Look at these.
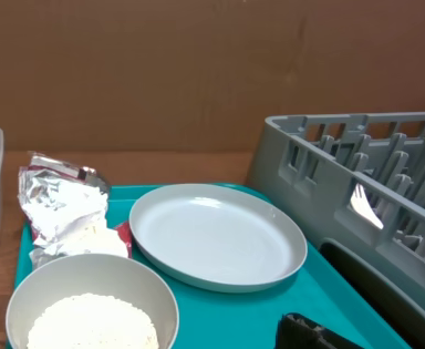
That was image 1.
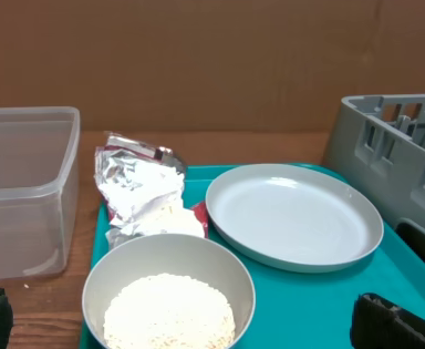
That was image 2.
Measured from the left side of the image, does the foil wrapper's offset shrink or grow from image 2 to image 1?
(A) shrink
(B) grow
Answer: (A)
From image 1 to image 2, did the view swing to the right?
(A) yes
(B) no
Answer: (B)
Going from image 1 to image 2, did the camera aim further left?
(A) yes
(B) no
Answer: (A)
